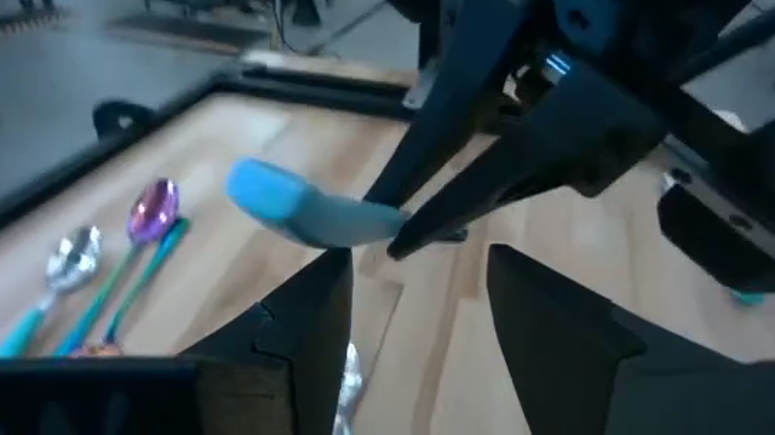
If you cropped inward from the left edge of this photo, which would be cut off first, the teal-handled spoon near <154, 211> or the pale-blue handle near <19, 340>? The pale-blue handle
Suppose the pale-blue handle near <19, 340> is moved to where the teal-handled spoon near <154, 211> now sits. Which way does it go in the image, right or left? Right
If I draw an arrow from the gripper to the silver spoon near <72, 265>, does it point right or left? Left
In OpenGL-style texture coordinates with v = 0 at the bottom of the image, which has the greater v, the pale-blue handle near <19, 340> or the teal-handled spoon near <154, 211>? The teal-handled spoon
